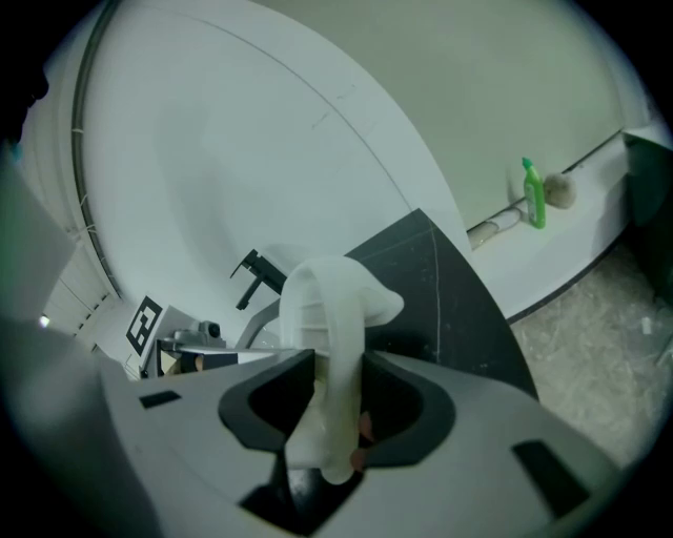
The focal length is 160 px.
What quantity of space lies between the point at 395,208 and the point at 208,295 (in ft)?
2.871

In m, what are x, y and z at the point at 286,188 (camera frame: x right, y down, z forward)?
(-0.114, -0.180, 0.326)

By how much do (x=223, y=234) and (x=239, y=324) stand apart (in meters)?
0.555

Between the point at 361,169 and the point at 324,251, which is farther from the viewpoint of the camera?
the point at 324,251

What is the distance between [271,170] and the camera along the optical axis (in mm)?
305

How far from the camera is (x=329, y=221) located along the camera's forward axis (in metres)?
0.360

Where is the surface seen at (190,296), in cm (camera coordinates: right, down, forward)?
(-84.1, 16.3, 71.3)

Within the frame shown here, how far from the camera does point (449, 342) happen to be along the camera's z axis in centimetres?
11.1

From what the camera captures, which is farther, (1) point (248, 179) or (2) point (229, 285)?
(2) point (229, 285)

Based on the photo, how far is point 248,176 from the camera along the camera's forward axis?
0.315m

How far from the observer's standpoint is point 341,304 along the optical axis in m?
0.099

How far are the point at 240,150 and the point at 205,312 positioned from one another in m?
0.929

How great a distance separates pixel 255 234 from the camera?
1.343 ft

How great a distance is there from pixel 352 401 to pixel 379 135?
378mm

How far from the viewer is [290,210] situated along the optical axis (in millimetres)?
357

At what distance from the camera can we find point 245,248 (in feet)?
1.455

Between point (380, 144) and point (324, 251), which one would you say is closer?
point (380, 144)

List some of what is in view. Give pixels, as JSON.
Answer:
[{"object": "soap dish", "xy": [326, 357]}]
